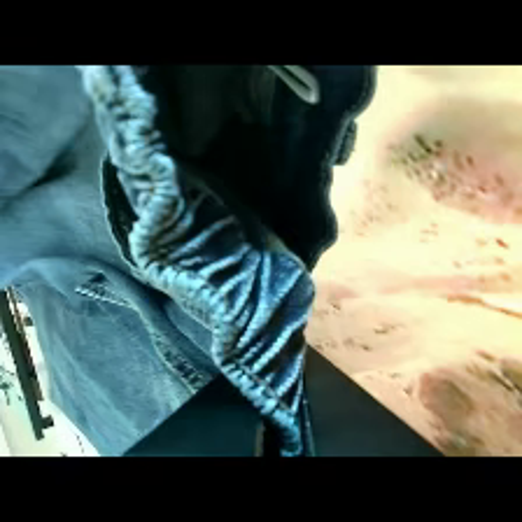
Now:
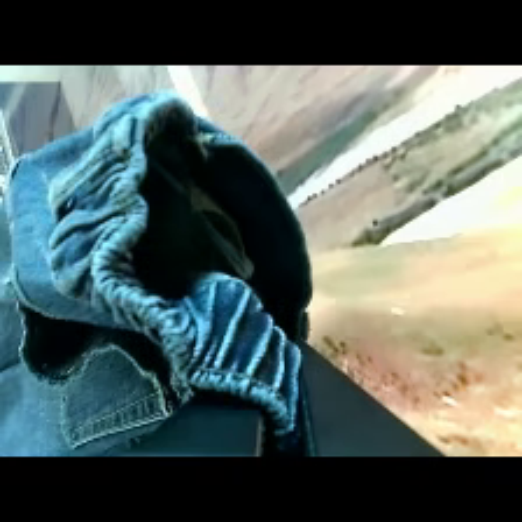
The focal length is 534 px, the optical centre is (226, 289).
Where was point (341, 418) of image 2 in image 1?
on the gripper
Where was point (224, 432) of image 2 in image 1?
on the gripper
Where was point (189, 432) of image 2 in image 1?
on the gripper
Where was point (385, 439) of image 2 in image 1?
on the gripper
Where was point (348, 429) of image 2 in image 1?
on the gripper
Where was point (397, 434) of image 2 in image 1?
on the gripper
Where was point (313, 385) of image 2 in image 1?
on the gripper
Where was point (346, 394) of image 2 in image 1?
on the gripper
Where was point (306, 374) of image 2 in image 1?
on the gripper
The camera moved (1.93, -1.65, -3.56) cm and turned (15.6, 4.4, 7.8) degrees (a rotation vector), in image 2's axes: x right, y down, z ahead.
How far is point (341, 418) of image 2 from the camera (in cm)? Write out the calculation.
Same point in image 1: it moves with the camera, so can't triangulate
Estimated depth ≈ 11.2 cm
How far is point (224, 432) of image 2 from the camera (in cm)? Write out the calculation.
Same point in image 1: it moves with the camera, so can't triangulate
Estimated depth ≈ 10.6 cm
